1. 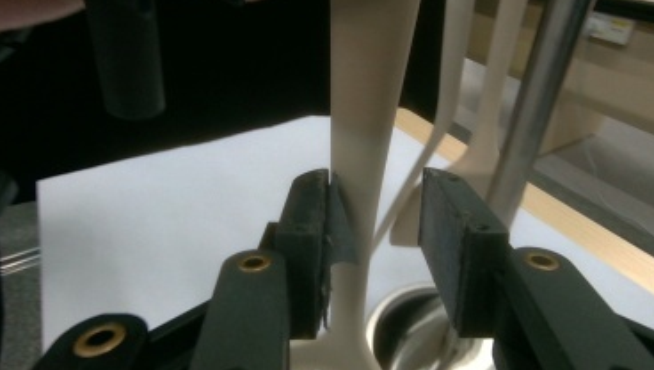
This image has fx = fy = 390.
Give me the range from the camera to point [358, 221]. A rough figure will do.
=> ~126 millimeters
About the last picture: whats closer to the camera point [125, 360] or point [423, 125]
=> point [125, 360]
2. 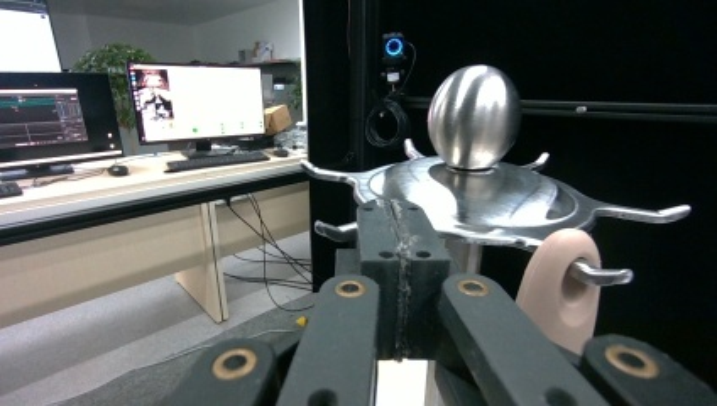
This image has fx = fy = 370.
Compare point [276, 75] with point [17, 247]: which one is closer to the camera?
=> point [17, 247]
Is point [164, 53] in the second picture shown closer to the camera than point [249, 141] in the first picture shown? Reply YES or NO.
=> NO
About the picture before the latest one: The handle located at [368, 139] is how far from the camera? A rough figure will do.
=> ~100 millimeters
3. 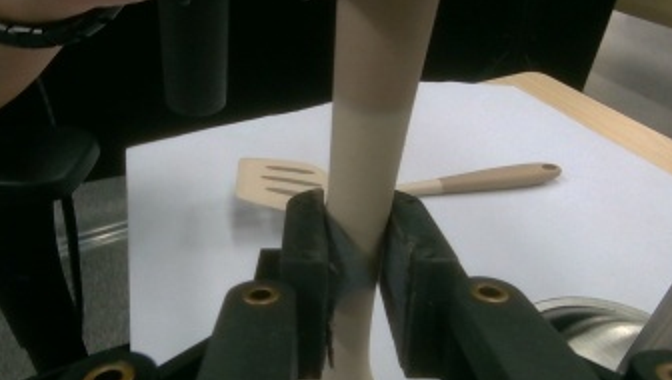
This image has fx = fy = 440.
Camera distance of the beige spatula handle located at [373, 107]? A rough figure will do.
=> ~79 millimeters
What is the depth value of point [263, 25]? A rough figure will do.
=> ~725 millimeters
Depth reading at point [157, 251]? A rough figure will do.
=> ~384 millimeters
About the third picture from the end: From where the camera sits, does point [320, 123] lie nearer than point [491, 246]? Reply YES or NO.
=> NO
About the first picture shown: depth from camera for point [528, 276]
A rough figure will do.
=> ~65 millimeters
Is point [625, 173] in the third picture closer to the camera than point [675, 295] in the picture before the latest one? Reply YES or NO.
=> YES
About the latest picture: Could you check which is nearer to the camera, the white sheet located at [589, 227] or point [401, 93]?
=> point [401, 93]
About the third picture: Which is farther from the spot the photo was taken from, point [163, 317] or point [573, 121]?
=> point [573, 121]
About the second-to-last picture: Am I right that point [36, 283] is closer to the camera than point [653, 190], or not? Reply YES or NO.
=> NO
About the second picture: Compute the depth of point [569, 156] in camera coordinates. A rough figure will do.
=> ~1011 millimeters
